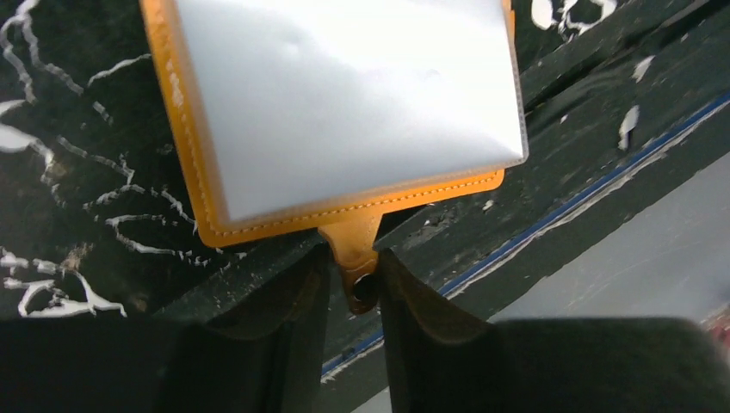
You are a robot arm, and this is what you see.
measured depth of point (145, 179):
110 millimetres
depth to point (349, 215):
119 millimetres
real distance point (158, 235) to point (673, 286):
461 millimetres
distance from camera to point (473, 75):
103 millimetres
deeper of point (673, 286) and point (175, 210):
Point (673, 286)
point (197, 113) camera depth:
89 millimetres
